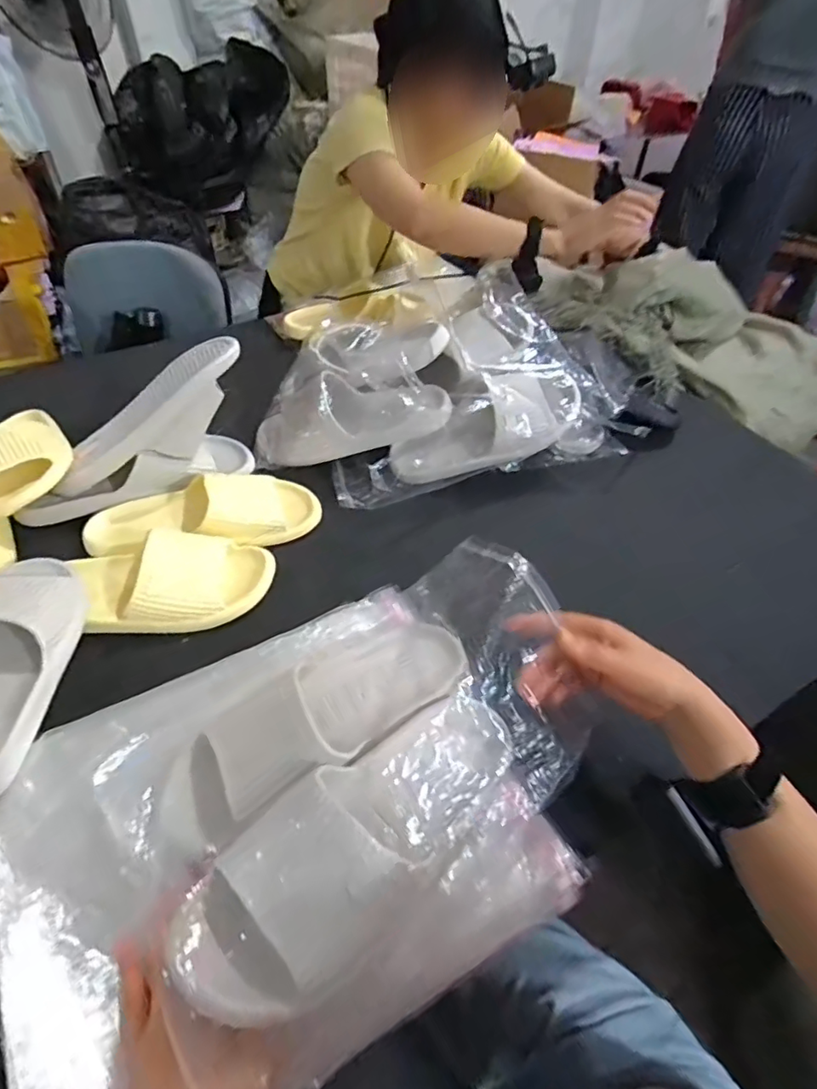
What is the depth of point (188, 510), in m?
0.616
